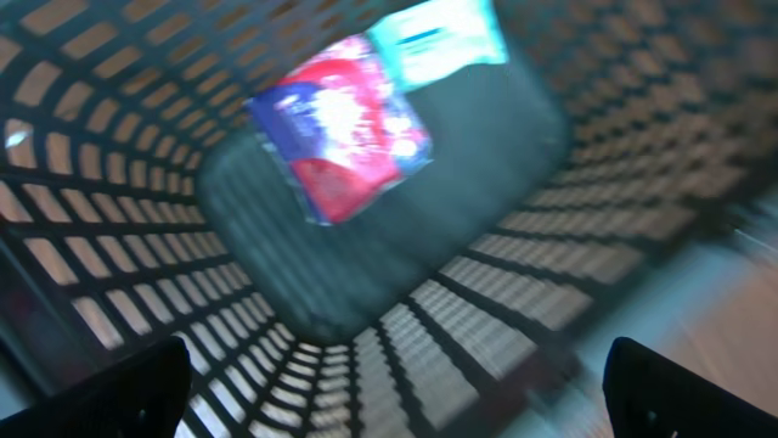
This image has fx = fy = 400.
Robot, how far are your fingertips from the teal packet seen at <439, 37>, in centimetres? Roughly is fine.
Roughly 37 centimetres

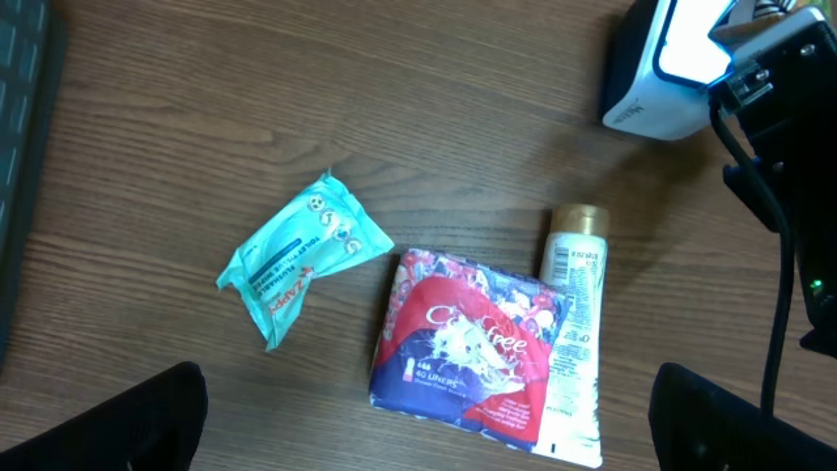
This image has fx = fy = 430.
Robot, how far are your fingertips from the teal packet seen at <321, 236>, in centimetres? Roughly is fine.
Roughly 25 centimetres

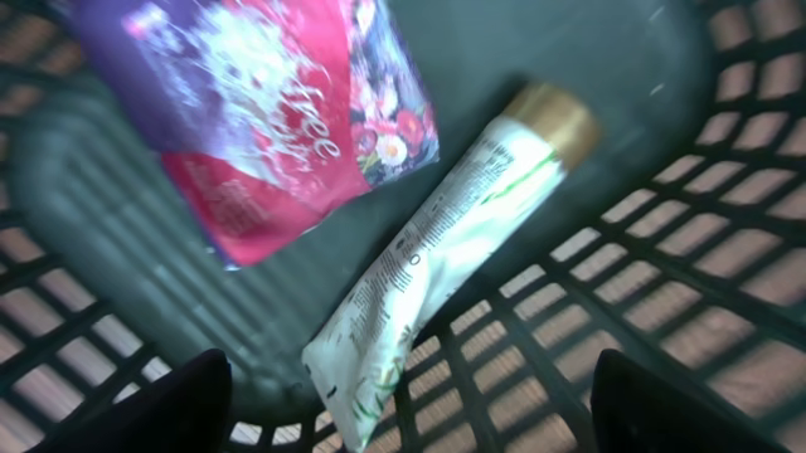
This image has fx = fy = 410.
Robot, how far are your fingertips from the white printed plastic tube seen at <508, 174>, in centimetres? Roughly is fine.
Roughly 13 centimetres

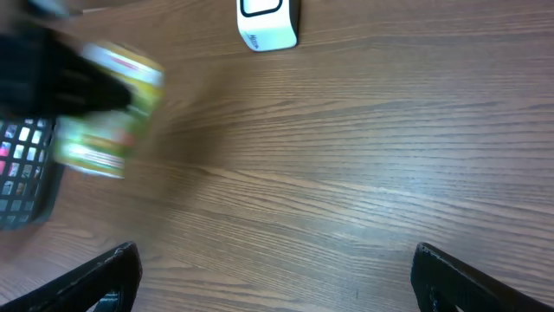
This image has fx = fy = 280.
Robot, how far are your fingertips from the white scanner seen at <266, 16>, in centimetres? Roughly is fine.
Roughly 41 centimetres

